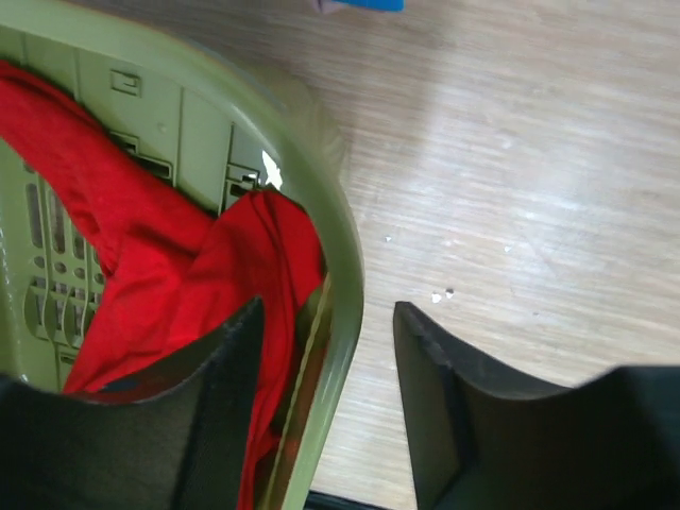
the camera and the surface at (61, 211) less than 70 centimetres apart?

Yes.

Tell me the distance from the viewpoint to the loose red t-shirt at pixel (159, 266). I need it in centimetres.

Approximately 27.5 centimetres.

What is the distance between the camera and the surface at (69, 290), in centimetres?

Approximately 32.9 centimetres.

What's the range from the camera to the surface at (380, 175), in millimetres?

Approximately 274 millimetres.

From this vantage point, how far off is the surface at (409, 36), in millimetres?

Approximately 236 millimetres.

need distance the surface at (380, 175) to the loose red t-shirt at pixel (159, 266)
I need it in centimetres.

Approximately 15.8 centimetres.

